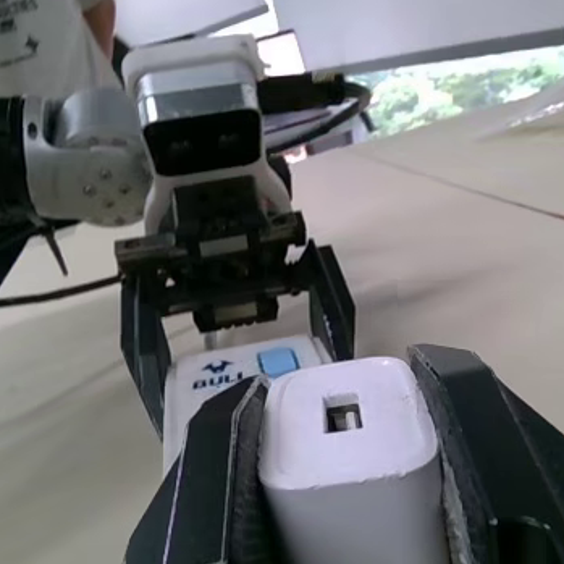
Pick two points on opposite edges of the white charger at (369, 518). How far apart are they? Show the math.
Actual size ≈ 1.9 cm
Opposite edges: (281, 534), (441, 507)
Size in the image = √((441 − 281)² + (534 − 507)²) = 162 px
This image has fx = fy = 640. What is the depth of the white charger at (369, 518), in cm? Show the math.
Depth = focal length × actual size / size in the image = 640 × 1.9 / 162 = 7.5 cm
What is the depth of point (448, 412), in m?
0.07
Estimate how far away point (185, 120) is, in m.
0.20
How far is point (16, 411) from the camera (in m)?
0.32
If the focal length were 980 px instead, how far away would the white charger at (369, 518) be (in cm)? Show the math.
Depth = focal length × actual size / size in the image = 980 × 1.9 / 162 = 11.5 cm
